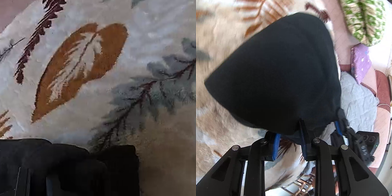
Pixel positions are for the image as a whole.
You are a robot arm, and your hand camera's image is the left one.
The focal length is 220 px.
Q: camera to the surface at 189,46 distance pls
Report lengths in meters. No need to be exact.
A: 0.20
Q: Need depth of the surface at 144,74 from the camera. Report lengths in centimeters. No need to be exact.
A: 22
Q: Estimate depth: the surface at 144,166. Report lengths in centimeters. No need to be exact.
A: 18
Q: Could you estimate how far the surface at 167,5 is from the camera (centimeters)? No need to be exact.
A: 24
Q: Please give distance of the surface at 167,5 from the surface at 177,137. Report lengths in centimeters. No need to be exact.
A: 15
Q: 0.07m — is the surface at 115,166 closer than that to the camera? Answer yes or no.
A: No.
